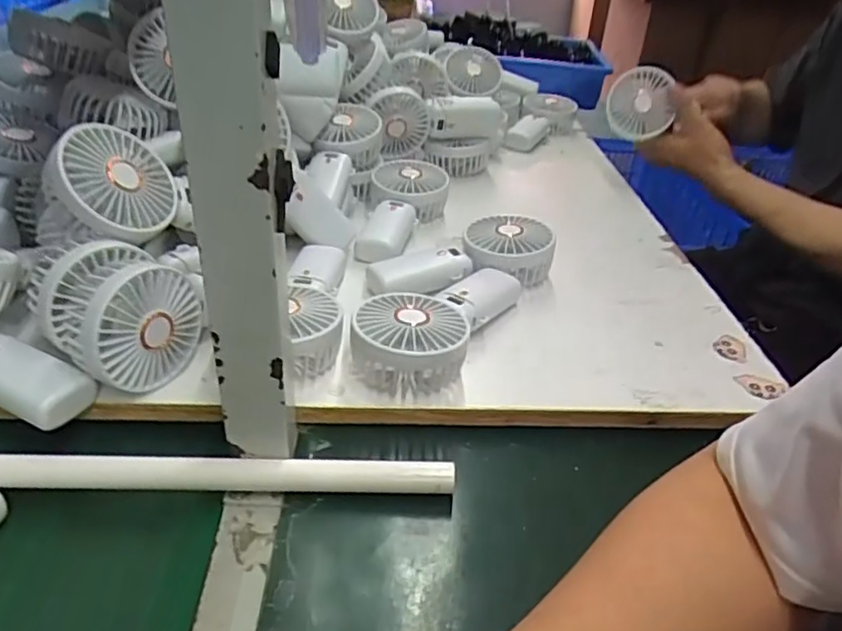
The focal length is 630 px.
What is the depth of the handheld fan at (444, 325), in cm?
52.0
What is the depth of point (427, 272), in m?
0.578
